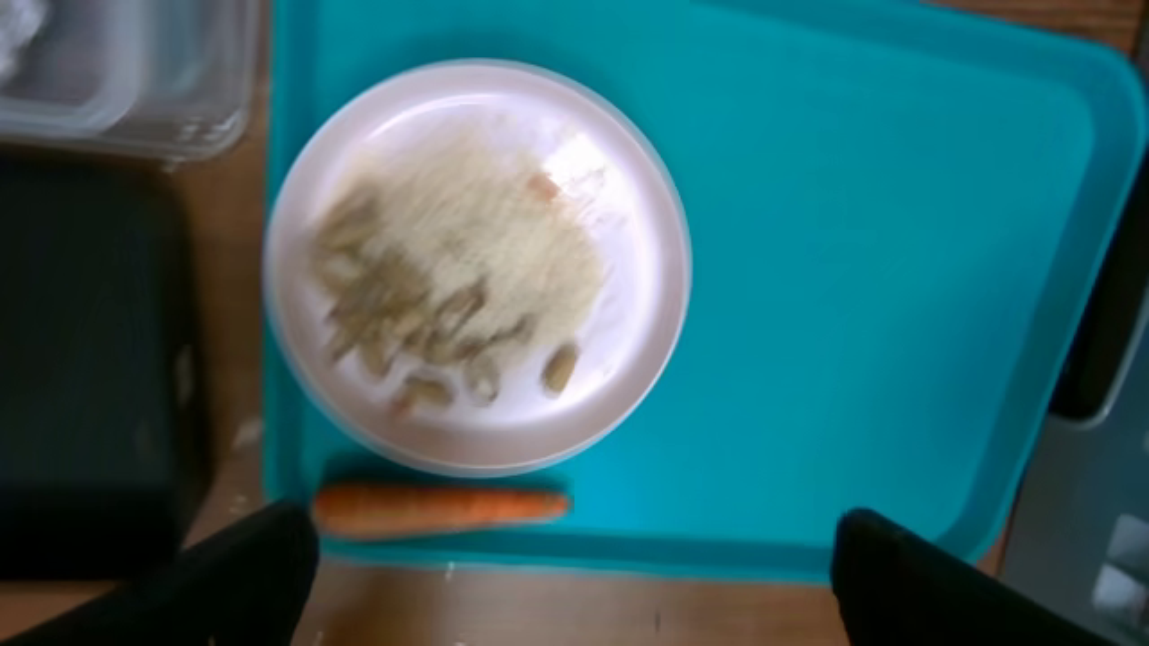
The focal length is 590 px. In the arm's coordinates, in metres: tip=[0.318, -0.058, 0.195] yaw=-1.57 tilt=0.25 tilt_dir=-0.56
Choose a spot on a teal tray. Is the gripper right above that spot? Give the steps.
Teal tray: pixel (900, 140)
Going straight down, the gripper lands at: (521, 300)
Gap right in the image ≈ 0.189 m
Gap up in the image ≈ 0.076 m
Image right, in the arm's axes = (cos(yaw), sin(yaw)) = (cos(-1.57), sin(-1.57)) = (0.001, -1.000)
Image up, in the arm's axes = (-sin(yaw), cos(yaw)) = (1.000, 0.001)
Move = gap right × image right + gap up × image up = 0.189 × (0.001, -1.000) + 0.076 × (1.000, 0.001) = (0.076, -0.189) m
New position = tip + move = (0.318, -0.058) + (0.076, -0.189) = (0.394, -0.247) m
Length of the move = √(0.076² + (-0.189)²) = 0.204 m
Lined up (within 0.02 m)? 0.204 ≥ 0.02, so no
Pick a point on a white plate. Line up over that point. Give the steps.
White plate: pixel (508, 438)
Going straight down, the gripper lands at: (521, 300)
Gap right in the image ≈ -0.008 m
Gap up in the image ≈ -0.072 m
Image right, in the arm's axes = (cos(yaw), sin(yaw)) = (cos(-1.57), sin(-1.57)) = (0.001, -1.000)
Image up, in the arm's axes = (-sin(yaw), cos(yaw)) = (1.000, 0.001)
Move = gap right × image right + gap up × image up = -0.008 × (0.001, -1.000) + (-0.072) × (1.000, 0.001) = (-0.072, 0.008) m
New position = tip + move = (0.318, -0.058) + (-0.072, 0.008) = (0.246, -0.050) m
Length of the move = √((-0.072)² + 0.008²) = 0.072 m
Lined up already (within 0.02 m)? 0.072 ≥ 0.02, so no
